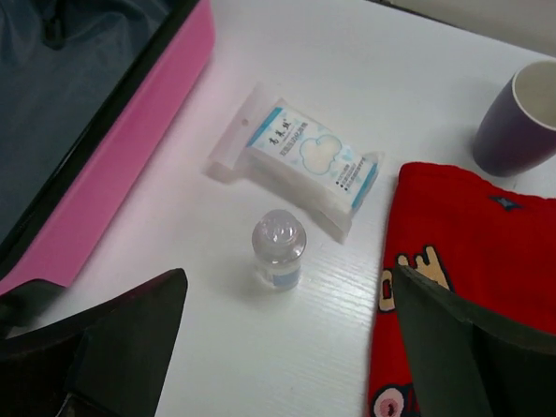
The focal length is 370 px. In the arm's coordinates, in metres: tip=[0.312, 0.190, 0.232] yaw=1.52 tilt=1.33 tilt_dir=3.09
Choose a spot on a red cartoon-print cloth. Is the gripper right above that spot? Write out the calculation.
Red cartoon-print cloth: at (487, 272)
Where the gripper would land: (291, 348)
Error right in the image: about 0.181 m
Error up in the image: about 0.062 m
Image right, in the arm's axes = (cos(yaw), sin(yaw)) = (cos(1.52), sin(1.52)) = (0.051, 0.999)
Image up, in the arm's axes = (-sin(yaw), cos(yaw)) = (-0.999, 0.051)
Move = error right * image right + error up * image up = 0.181 * (0.051, 0.999) + 0.062 * (-0.999, 0.051) = (-0.053, 0.184) m
Goal = tip + move = (0.312, 0.190) + (-0.053, 0.184) = (0.259, 0.374) m
Length of the move = sqrt((-0.053)^2 + 0.184^2) = 0.191 m
Lined up (within 0.02 m)? 0.191 >= 0.02, so no
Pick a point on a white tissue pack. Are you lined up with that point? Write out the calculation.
White tissue pack: at (309, 164)
Where the gripper would land: (291, 348)
Error right in the image: about 0.017 m
Error up in the image: about 0.170 m
Image right, in the arm's axes = (cos(yaw), sin(yaw)) = (cos(1.52), sin(1.52)) = (0.051, 0.999)
Image up, in the arm's axes = (-sin(yaw), cos(yaw)) = (-0.999, 0.051)
Move = error right * image right + error up * image up = 0.017 * (0.051, 0.999) + 0.170 * (-0.999, 0.051) = (-0.169, 0.026) m
Goal = tip + move = (0.312, 0.190) + (-0.169, 0.026) = (0.143, 0.216) m
Length of the move = sqrt((-0.169)^2 + 0.026^2) = 0.171 m
Lined up (within 0.02 m)? 0.171 >= 0.02, so no
